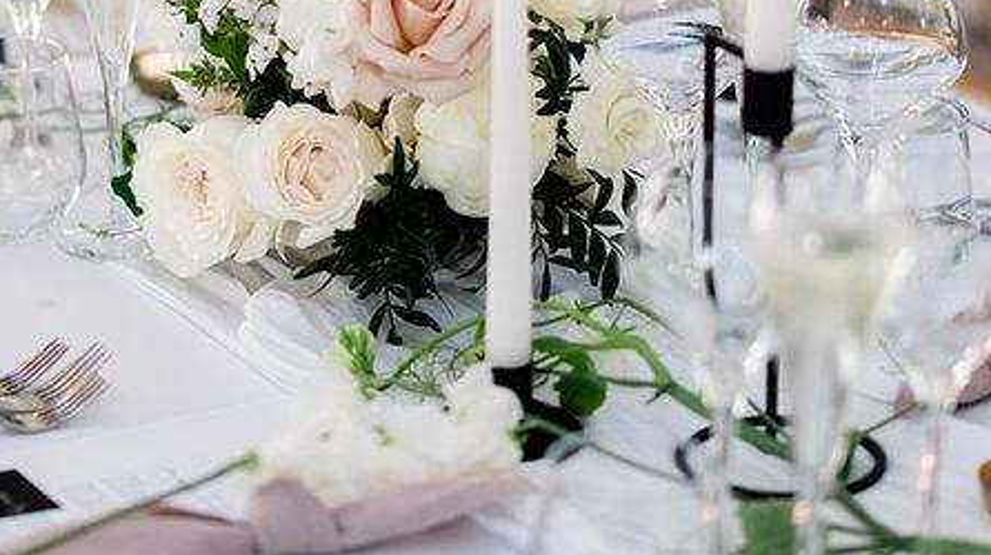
Is it the spot at pixel (672, 518) or the white floral arrangement @ (381, 87) that's closer to the camera? -> The spot at pixel (672, 518)
What is the direct line distance between the spot at pixel (172, 478) and the black candlestick holder @ (772, 129) in feet? Round it. -> Approximately 1 foot
What distance separates the wine glass @ (821, 351) from the camera in feet? Round it. -> Approximately 5 feet
Could you estimate how far the black candlestick holder @ (772, 129) is from the camera in feet? Round it. -> Approximately 5 feet
What's the distance from my viewpoint to the spot at pixel (852, 298) in feet? Round it. -> Approximately 5 feet
What's the camera depth reading for the spot at pixel (172, 478) in feet? Round it. -> Approximately 6 feet
